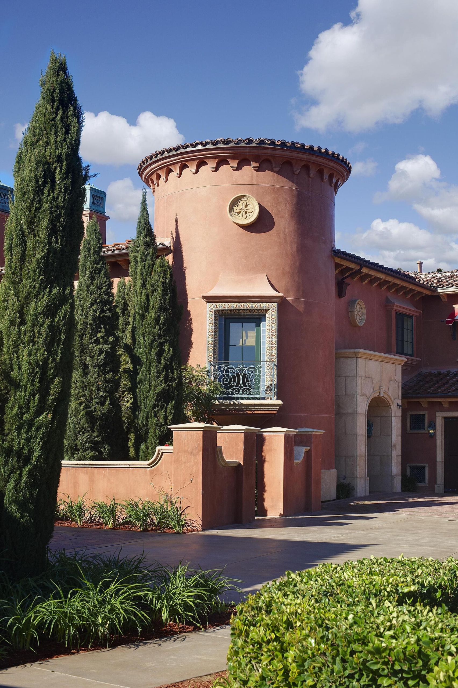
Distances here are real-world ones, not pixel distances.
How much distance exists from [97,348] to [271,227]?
19.5ft

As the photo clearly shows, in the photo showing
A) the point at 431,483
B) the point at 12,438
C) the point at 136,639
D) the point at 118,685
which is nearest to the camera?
the point at 118,685

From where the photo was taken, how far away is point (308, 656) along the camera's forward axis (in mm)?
3939

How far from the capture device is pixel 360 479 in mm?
21188

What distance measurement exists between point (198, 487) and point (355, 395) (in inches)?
343

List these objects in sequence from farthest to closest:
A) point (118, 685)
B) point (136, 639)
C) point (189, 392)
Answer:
point (189, 392) > point (136, 639) > point (118, 685)

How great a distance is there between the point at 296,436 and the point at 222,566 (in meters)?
8.26

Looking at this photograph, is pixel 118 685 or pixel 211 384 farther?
pixel 211 384

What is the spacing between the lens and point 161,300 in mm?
18062

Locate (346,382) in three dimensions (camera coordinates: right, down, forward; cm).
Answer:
(354, 116, 2147)

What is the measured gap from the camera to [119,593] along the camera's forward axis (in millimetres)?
6789

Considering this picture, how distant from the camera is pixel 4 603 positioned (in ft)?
21.1

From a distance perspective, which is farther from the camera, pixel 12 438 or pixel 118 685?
pixel 12 438

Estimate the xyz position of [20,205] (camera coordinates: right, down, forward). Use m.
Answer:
(-2.44, -1.62, 8.34)

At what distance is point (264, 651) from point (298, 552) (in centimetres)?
681

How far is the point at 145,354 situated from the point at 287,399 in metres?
4.32

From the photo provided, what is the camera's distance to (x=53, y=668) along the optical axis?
552 centimetres

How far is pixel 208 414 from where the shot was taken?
19203 mm

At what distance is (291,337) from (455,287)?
935 cm

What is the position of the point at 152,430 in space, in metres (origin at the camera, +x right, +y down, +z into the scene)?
(-1.87, 2.11, 17.31)

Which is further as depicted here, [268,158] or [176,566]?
[268,158]

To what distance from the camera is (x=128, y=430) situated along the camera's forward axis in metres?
18.6

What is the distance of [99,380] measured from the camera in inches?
699
